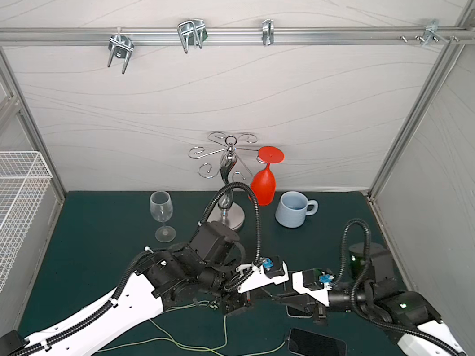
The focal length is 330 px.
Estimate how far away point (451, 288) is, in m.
0.77
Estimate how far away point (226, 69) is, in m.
0.91
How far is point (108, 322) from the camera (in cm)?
44.6
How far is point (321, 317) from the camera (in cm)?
61.1
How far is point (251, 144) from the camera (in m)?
0.98
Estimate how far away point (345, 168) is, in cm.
118.2
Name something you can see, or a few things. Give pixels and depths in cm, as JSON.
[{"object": "black phone purple frame", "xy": [298, 343], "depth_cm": 88.2}, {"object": "red plastic goblet", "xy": [263, 183], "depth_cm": 98.6}, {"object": "metal hook small", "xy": [267, 33], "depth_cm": 79.9}, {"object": "metal hook", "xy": [120, 46], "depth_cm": 81.4}, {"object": "metal hook", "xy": [431, 30], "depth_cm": 78.0}, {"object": "clear wine glass", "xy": [160, 203], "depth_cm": 99.0}]
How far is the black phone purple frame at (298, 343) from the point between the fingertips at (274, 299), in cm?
27.5
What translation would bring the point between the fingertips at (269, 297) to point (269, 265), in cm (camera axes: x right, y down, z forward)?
-2.1, -7.9, -11.3
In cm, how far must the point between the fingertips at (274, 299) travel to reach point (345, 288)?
14.3
